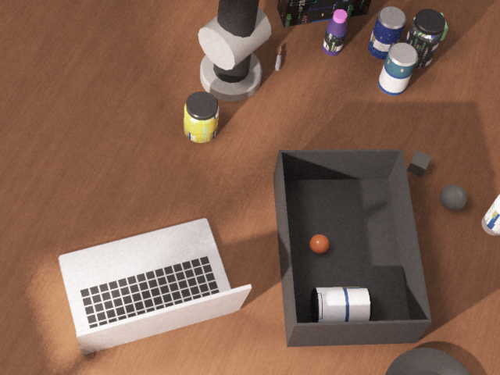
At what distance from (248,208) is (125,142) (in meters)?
0.311

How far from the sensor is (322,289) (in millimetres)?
1708

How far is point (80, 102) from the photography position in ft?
6.407

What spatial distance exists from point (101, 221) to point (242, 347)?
0.396 meters

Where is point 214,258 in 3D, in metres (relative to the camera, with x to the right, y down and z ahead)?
(-0.073, 0.146, 1.781)

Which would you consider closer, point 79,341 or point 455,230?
point 79,341

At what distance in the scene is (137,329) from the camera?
1.590m

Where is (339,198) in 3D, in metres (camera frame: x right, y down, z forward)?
(0.193, 0.024, 1.884)

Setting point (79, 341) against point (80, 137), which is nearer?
point (79, 341)

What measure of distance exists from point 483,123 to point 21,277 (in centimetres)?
108.2

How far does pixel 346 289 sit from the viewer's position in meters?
1.710

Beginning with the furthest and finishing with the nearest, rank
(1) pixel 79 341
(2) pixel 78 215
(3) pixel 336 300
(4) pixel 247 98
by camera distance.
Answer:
(4) pixel 247 98 > (2) pixel 78 215 > (3) pixel 336 300 > (1) pixel 79 341

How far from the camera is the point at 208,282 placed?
5.759ft

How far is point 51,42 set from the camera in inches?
79.81

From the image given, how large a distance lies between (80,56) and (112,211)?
1.349 ft

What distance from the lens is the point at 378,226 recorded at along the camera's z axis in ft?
6.096

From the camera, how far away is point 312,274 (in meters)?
1.792
